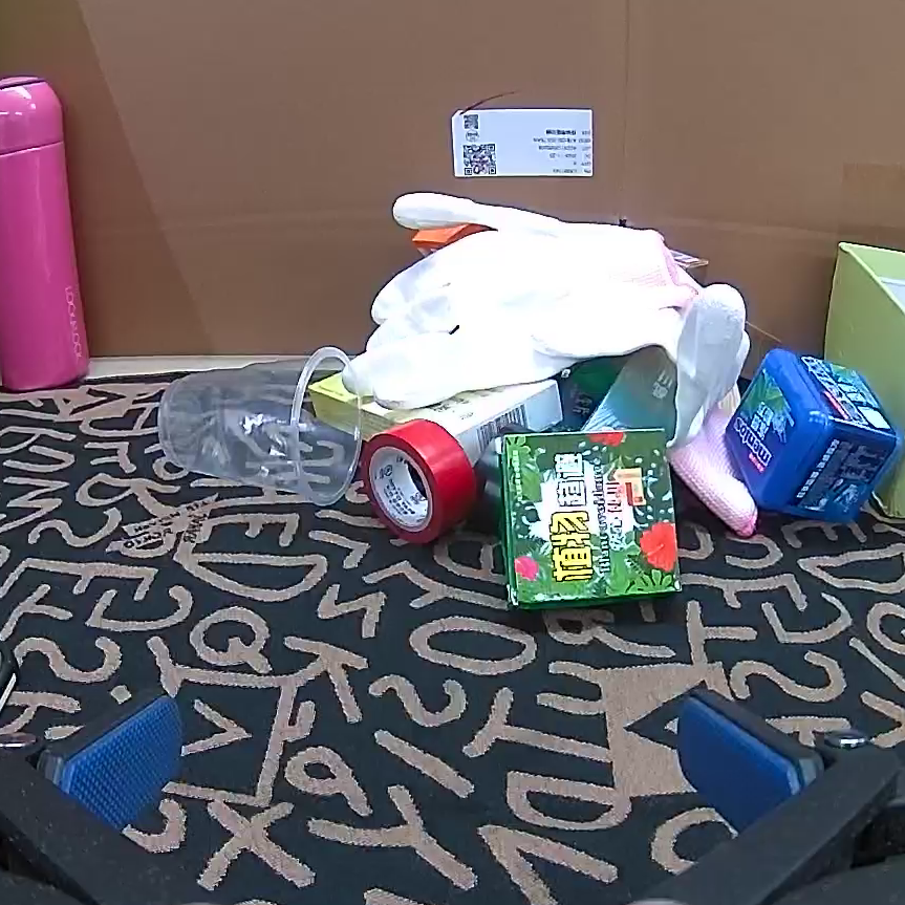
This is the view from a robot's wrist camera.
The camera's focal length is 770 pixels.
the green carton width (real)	6.0 centimetres
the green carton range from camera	25.2 centimetres
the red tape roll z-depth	28.9 centimetres
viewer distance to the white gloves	31.8 centimetres
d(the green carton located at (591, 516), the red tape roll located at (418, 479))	7.2 centimetres
